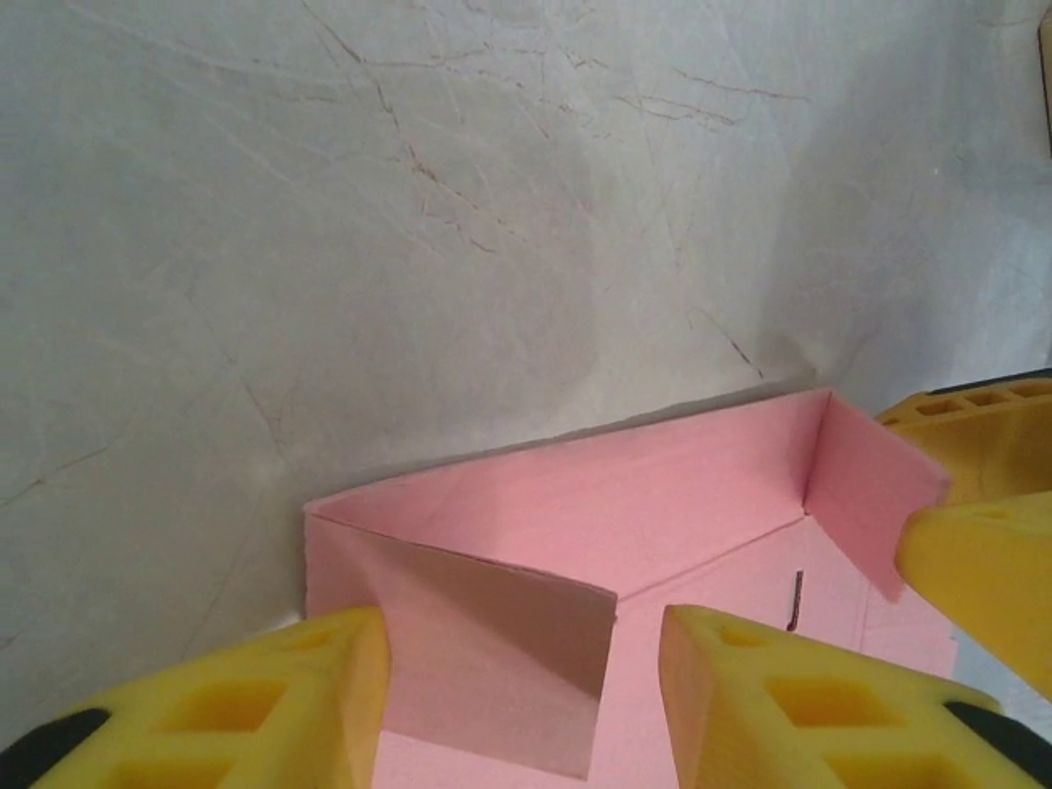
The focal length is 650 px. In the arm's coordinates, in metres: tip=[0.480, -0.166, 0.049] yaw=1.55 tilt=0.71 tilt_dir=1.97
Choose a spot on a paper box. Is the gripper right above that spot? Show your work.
Paper box: pixel (523, 571)
Where the gripper would land: (522, 640)
Error right in the image: about -0.003 m
Error up in the image: about 0.014 m
Image right, in the arm's axes = (cos(yaw), sin(yaw)) = (cos(1.55), sin(1.55)) = (0.021, 1.000)
Image up, in the arm's axes = (-sin(yaw), cos(yaw)) = (-1.000, 0.021)
Move = error right * image right + error up * image up = -0.003 * (0.021, 1.000) + 0.014 * (-1.000, 0.021) = (-0.014, -0.003) m
Target = tip + move = (0.480, -0.166) + (-0.014, -0.003) = (0.466, -0.169) m
Length of the move = sqrt((-0.014)^2 + (-0.003)^2) = 0.014 m
Lined up (within 0.02 m)? 0.014 < 0.02, so yes
